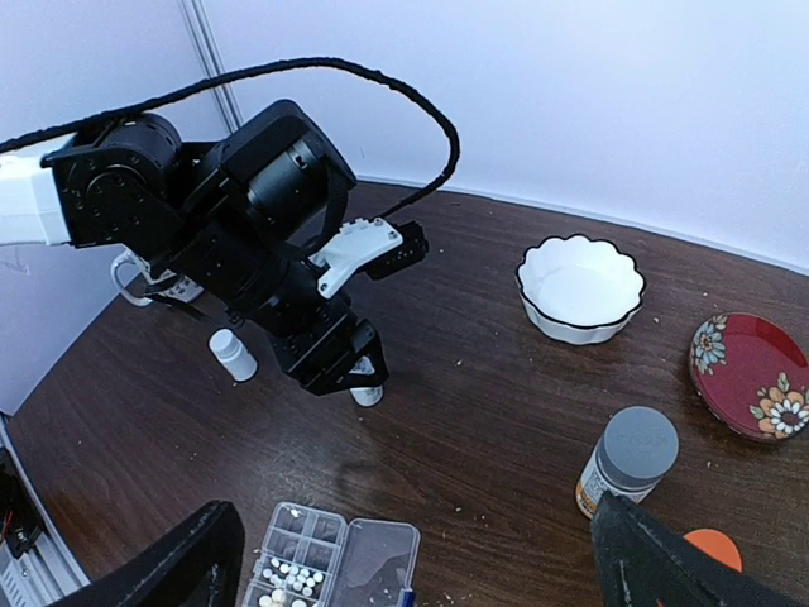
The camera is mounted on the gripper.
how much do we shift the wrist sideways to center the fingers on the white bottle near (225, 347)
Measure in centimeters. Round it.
left 20 centimeters
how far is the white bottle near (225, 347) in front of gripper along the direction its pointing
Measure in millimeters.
301 millimeters
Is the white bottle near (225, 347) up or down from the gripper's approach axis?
down
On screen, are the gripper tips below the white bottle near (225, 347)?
yes
